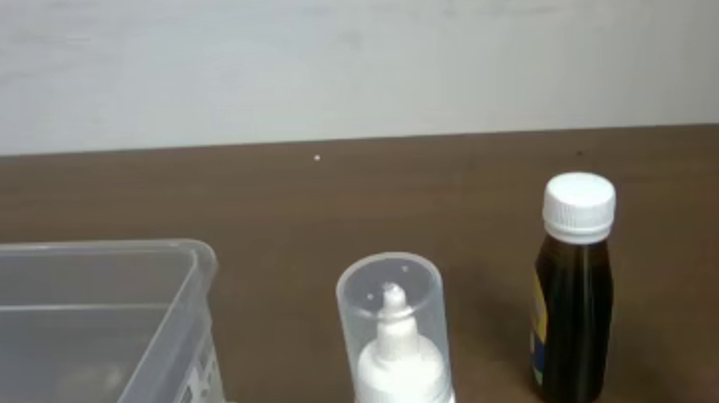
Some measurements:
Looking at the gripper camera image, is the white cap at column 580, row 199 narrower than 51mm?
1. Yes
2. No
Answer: 1
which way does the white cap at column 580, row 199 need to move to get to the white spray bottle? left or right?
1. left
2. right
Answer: 1
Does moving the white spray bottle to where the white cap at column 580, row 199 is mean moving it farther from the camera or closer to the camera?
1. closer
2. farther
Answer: 2
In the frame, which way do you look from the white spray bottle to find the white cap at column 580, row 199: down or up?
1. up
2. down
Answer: 1
